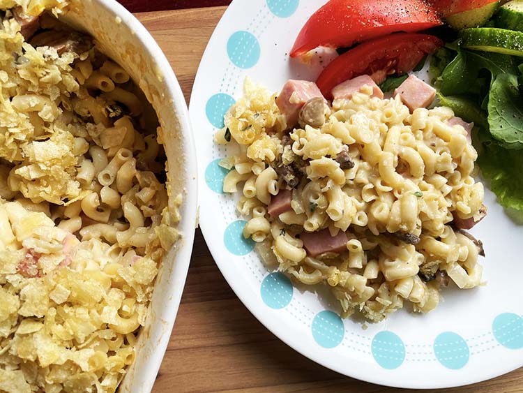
Checking: how far is the diced ham cube near column 355, row 88 from the tomato wedge near column 379, row 59? [millimeters]
28
Need to know how long the diced ham cube near column 355, row 88 is before moving on. [millimeters]
27
Please tell me how long the tomato wedge near column 379, row 59 is. [millimeters]
81
